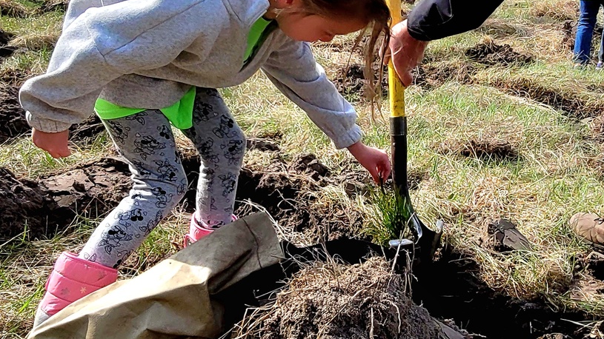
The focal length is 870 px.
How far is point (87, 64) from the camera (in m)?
1.337
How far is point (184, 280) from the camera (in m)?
1.254
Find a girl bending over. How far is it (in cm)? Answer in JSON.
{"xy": [198, 52], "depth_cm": 142.2}
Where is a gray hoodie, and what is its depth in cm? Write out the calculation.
Location: (172, 41)
Edge pixels: (61, 35), (311, 53)
Size in pixels = sqrt((311 - 61)^2 + (53 - 35)^2) = 251 px
True size: about 40.2 cm
Depth = focal length * true size / size in pixels = 870 * 40.2 / 251 = 139.3 cm
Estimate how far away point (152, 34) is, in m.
1.349
